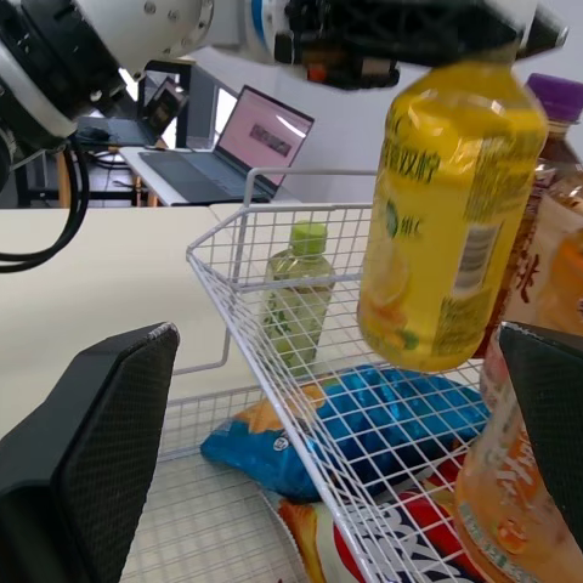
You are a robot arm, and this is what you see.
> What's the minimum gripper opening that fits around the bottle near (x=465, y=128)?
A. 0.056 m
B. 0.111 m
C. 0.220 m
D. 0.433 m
A.
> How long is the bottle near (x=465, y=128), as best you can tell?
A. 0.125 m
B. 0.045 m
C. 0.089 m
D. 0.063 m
A.
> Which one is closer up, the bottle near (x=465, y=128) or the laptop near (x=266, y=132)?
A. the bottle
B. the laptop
A.
